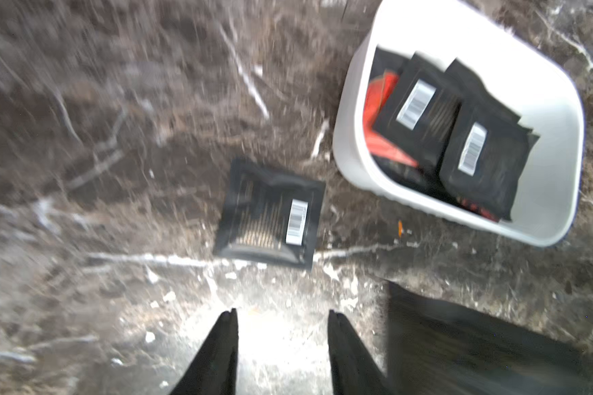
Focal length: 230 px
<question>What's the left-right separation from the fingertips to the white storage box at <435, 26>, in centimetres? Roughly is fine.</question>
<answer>Right: 14 centimetres.</answer>
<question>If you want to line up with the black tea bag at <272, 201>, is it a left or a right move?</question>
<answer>Left.</answer>
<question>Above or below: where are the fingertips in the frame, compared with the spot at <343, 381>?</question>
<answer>Above.</answer>
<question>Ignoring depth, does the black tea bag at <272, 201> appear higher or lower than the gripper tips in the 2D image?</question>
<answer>Higher.</answer>
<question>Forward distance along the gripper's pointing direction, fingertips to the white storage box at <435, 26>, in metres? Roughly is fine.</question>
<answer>0.20 metres.</answer>
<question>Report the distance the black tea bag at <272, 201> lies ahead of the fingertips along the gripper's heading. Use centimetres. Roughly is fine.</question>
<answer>12 centimetres.</answer>
